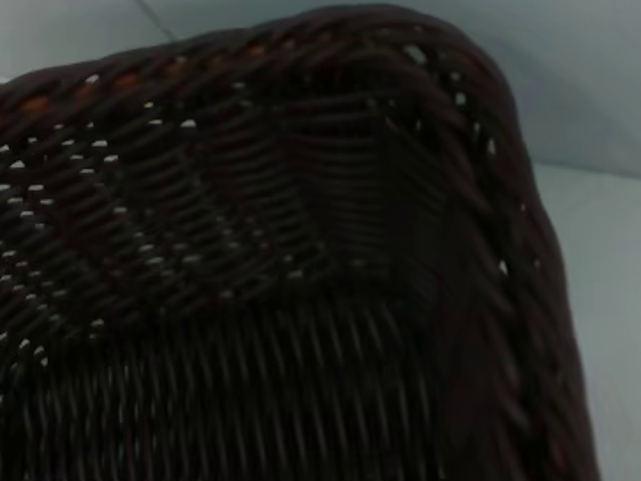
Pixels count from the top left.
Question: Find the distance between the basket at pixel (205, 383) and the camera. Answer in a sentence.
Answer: The basket at pixel (205, 383) sits about 36.7 cm away.

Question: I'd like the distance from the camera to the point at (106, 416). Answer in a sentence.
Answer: It's 37.5 cm away.

